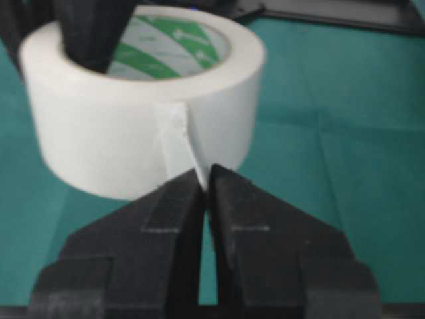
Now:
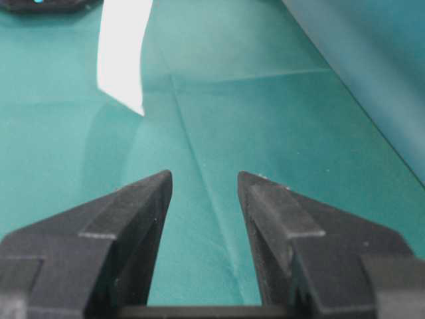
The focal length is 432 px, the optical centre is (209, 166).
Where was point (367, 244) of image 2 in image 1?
on the gripper
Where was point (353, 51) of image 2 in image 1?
out of view
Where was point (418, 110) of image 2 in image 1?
out of view
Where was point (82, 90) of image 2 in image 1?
hidden
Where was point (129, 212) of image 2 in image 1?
on the gripper
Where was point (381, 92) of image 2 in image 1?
out of view
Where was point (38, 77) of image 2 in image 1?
hidden
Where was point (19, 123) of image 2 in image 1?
hidden
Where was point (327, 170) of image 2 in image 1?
out of view
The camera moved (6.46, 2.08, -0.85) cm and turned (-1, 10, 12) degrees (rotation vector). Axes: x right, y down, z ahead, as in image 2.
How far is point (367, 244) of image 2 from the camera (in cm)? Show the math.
In image 1: it moves with the camera, so can't triangulate
Depth by eye: about 7.9 cm
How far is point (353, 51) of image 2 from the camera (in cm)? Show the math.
In image 1: out of view, so can't triangulate
Depth by eye: about 54.2 cm
